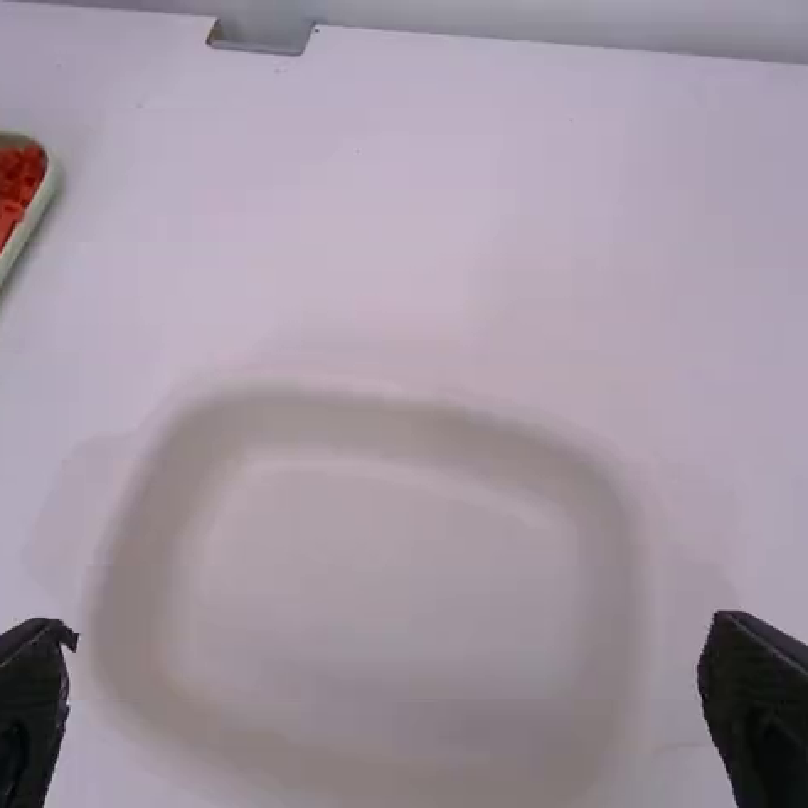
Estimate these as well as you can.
- How much left-right adjustment before the fingers are lined up with the white dish at column 364, row 554 (inches)? Answer in a sentence.
- To be in line with the white dish at column 364, row 554, the fingertips should slide 0.4 in left.
- What forward advance puts the fingertips level with the white dish at column 364, row 554 (inches)? Answer in a sentence.
- For the fingertips to be even with the white dish at column 364, row 554, the arm must advance 5.6 in.
